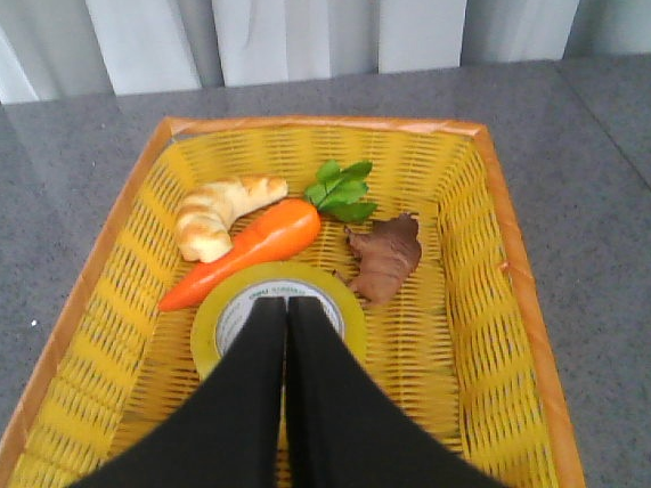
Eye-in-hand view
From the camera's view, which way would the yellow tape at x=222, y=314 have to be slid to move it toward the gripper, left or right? right
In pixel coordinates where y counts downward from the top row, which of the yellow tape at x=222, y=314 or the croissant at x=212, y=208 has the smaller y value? the croissant
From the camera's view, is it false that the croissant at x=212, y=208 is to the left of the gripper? no
